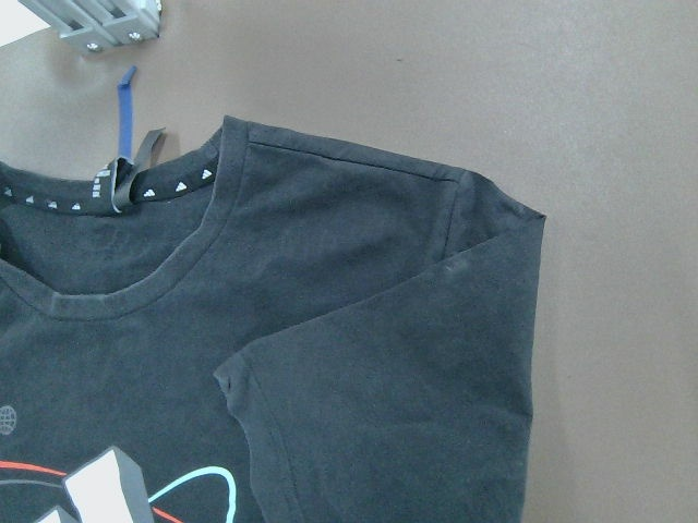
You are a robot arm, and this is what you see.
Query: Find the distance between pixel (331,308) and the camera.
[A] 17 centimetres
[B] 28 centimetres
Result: B
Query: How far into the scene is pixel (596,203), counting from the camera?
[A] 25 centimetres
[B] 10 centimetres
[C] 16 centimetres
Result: A
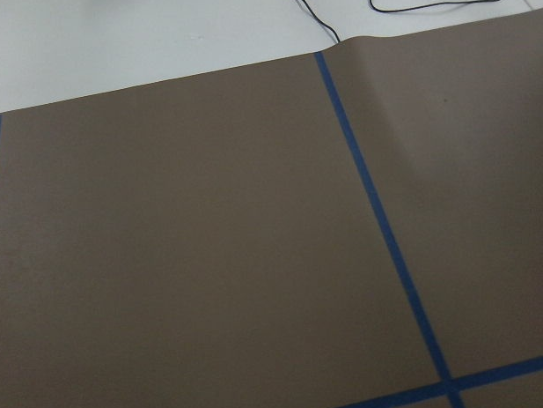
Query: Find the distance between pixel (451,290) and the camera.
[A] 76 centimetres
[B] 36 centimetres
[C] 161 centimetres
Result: B
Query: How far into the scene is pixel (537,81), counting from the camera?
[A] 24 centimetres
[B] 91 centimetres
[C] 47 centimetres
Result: C
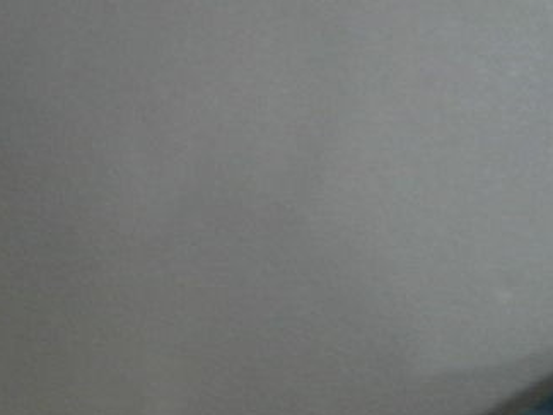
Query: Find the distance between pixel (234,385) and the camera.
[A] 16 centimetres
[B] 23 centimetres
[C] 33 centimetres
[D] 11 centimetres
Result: A
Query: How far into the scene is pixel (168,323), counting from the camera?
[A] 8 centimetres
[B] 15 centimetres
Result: B
